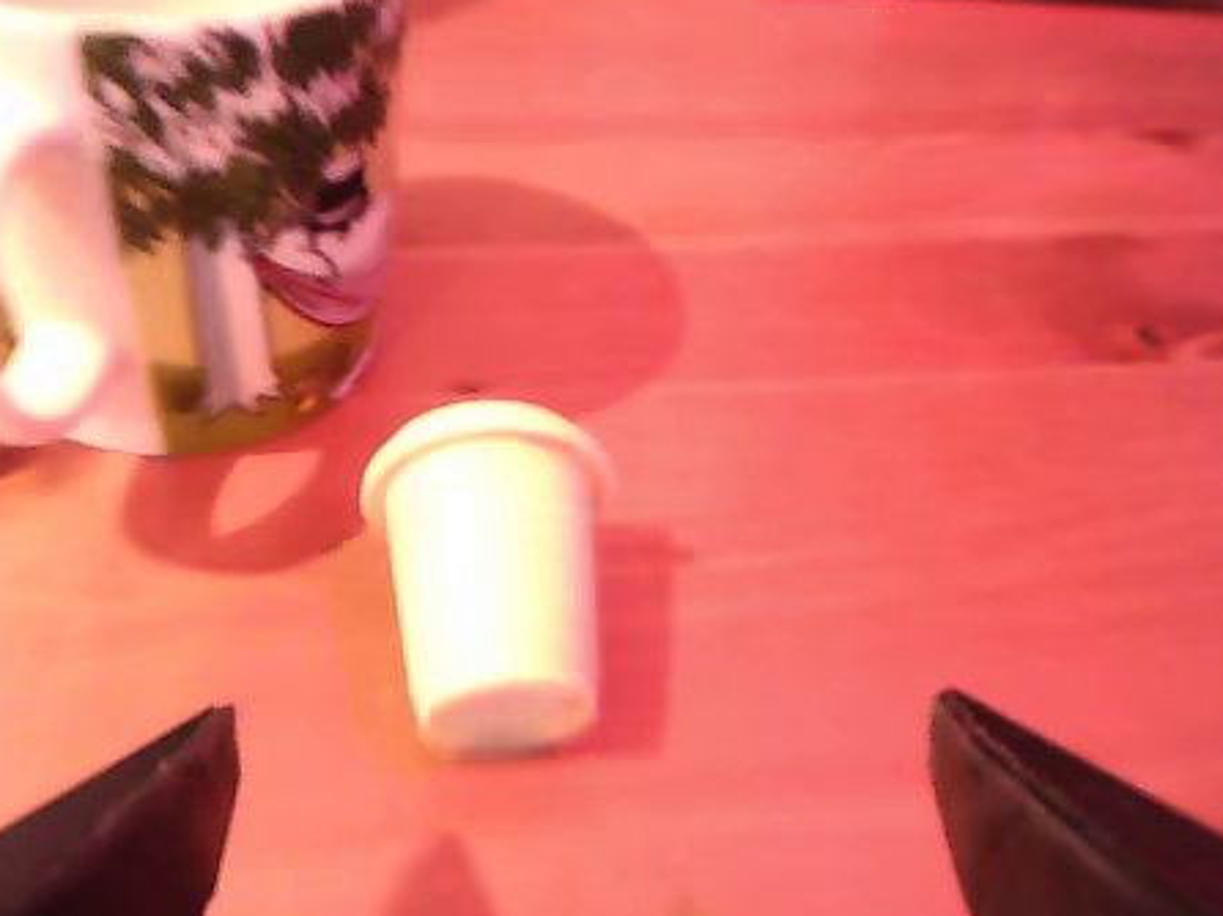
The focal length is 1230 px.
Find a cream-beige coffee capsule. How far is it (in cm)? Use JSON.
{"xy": [494, 577], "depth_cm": 16.0}
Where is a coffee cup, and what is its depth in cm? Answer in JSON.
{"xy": [138, 124], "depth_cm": 16.1}
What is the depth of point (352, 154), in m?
0.183
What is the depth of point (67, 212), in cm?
16.8
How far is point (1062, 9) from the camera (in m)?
0.385
